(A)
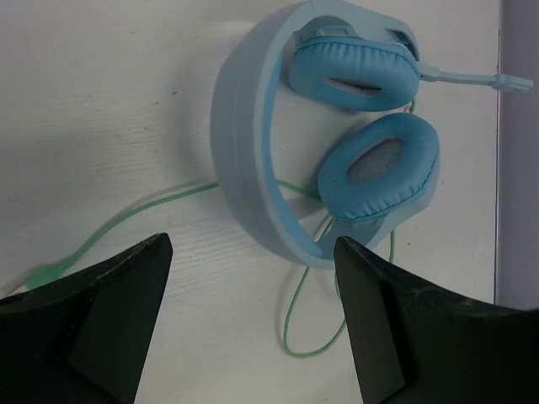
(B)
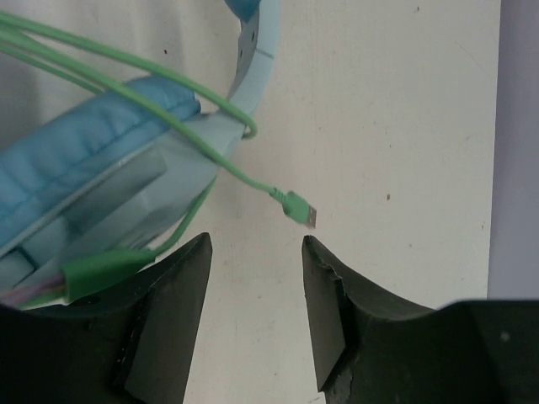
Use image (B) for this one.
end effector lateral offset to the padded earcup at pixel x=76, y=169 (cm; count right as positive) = -5.0
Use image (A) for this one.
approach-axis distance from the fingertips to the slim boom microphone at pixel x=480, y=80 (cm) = 18.2
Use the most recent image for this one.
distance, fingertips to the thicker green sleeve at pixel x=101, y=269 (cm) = 6.7
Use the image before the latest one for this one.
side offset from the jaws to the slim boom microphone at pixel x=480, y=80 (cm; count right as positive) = +19.2
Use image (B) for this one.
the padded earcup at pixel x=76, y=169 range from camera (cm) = 9.6
